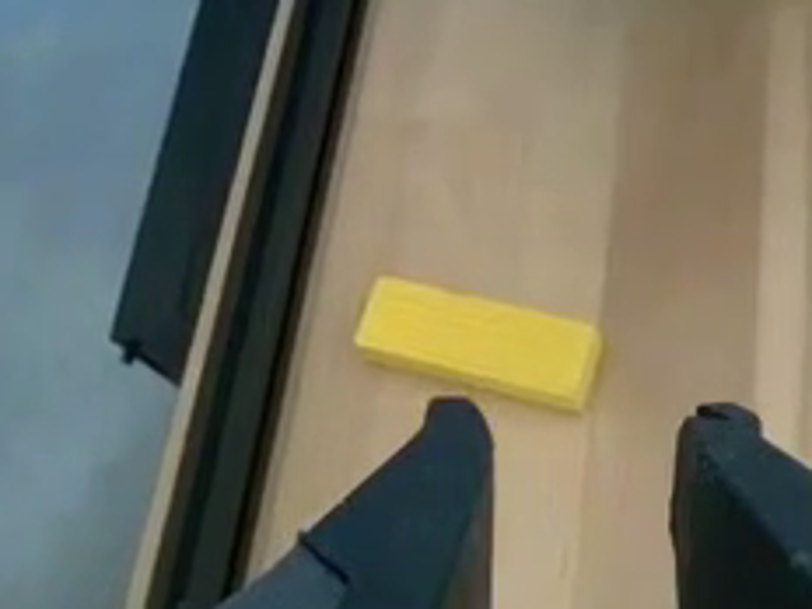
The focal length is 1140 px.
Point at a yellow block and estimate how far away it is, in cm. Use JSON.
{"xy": [481, 341], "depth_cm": 34.3}
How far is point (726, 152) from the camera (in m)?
0.36
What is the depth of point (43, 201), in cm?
152.2
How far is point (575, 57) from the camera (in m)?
0.40
